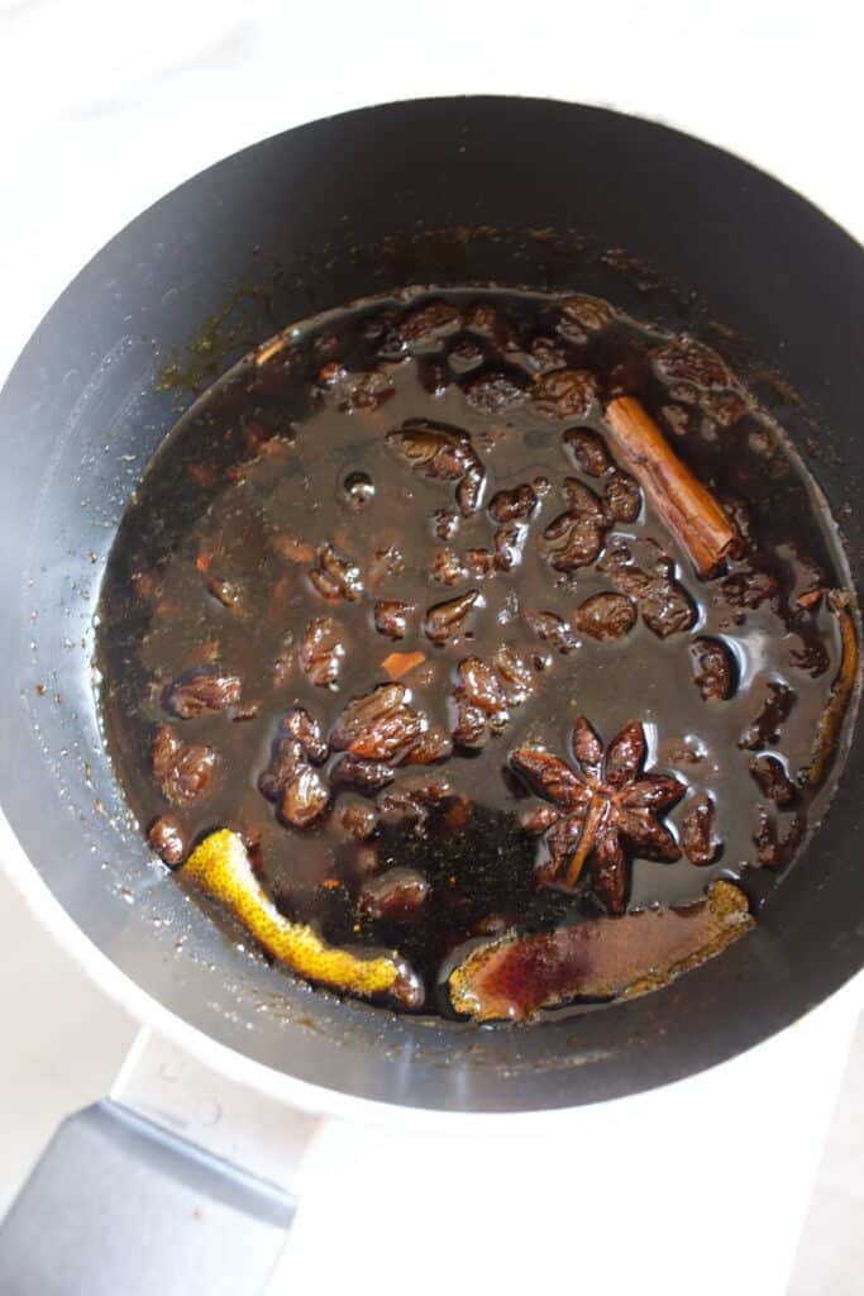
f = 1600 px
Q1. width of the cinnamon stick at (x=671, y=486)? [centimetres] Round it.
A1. Around 1 centimetre

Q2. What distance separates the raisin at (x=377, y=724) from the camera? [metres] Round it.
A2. Around 0.28 metres

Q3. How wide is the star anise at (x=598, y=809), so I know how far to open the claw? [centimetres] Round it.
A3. Around 4 centimetres

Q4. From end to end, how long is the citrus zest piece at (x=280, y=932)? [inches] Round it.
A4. Around 2 inches

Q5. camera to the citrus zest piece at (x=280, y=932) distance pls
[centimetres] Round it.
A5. Around 29 centimetres

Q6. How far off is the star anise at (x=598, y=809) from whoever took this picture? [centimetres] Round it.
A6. Around 28 centimetres

